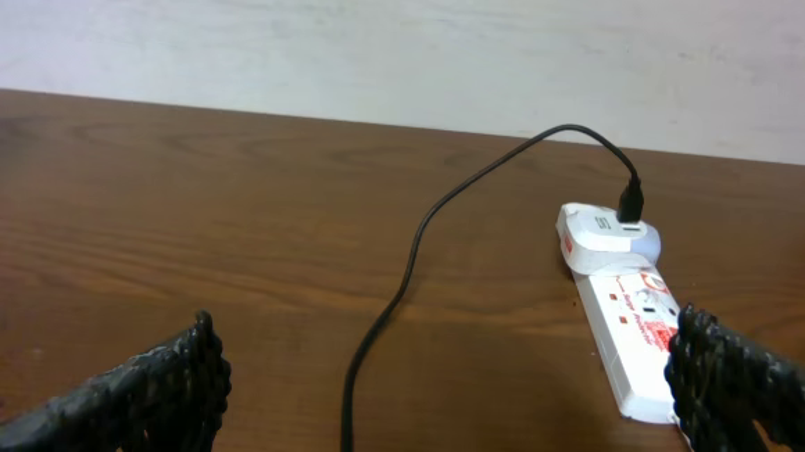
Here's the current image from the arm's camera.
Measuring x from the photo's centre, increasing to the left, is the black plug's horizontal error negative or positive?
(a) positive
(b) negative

(b) negative

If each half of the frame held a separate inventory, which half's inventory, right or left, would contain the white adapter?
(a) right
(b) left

(a) right

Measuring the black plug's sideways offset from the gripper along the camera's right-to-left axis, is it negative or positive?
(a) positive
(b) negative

(b) negative

